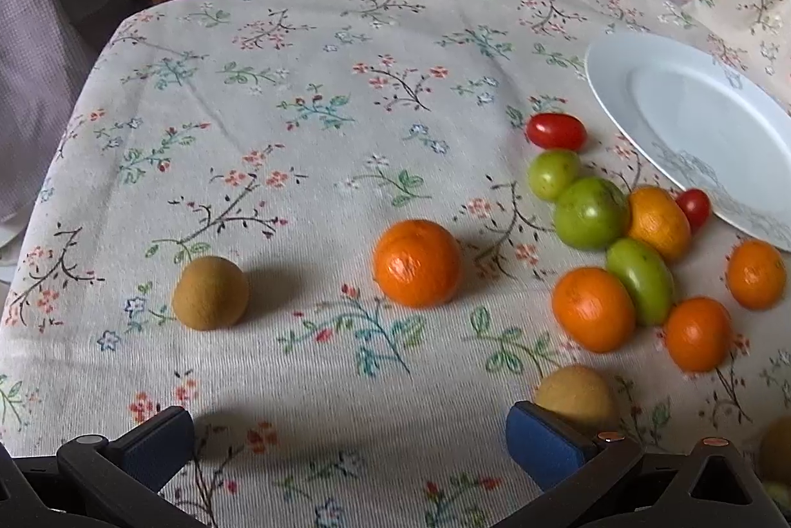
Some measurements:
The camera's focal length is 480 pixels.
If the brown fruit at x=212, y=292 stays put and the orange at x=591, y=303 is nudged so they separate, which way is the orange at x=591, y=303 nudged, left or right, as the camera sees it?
Right
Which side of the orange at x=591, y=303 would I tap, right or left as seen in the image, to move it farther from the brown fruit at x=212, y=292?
Left
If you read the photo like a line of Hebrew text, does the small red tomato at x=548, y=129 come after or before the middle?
Before
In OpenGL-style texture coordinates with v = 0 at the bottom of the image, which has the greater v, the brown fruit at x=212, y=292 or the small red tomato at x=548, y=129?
The small red tomato
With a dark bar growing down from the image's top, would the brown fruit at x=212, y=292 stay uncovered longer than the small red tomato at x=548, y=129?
Yes
